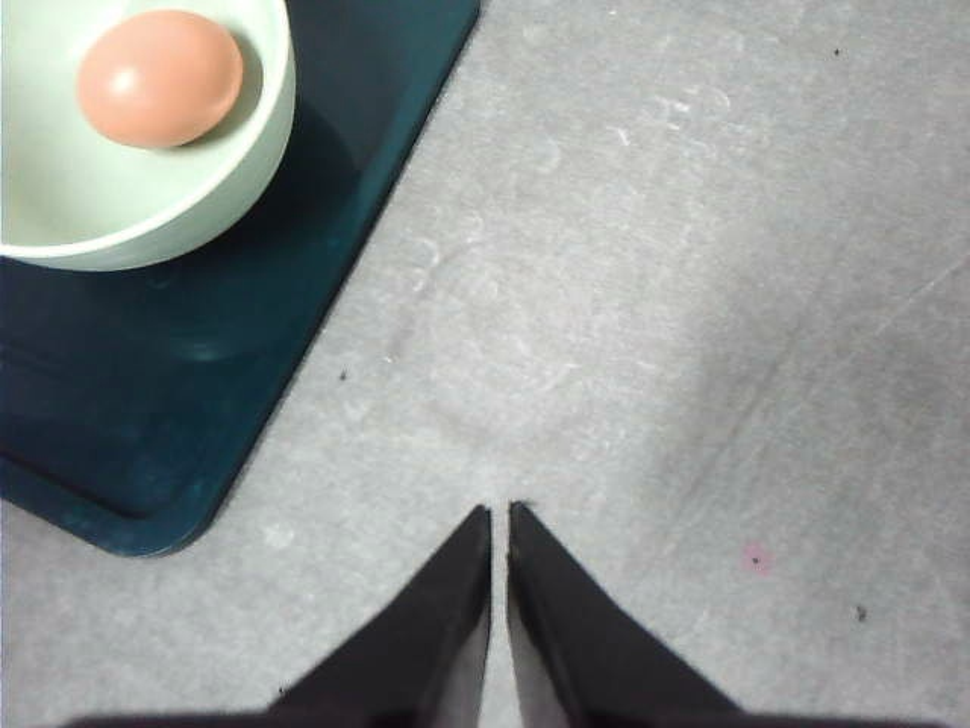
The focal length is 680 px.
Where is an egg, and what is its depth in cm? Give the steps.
Location: (159, 79)
Edge pixels: (76, 79), (241, 79)
Apparent size = 241 − 76 = 165 px
Real size ≈ 5.5 cm
Depth = focal length × real size / apparent size = 680 × 5.5 / 165 = 22.7 cm
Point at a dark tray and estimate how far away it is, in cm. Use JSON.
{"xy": [143, 378], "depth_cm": 25.0}
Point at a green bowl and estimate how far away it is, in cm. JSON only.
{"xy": [93, 203], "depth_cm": 24.9}
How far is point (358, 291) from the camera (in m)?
0.260
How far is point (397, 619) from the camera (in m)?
0.084
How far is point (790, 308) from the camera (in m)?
0.255
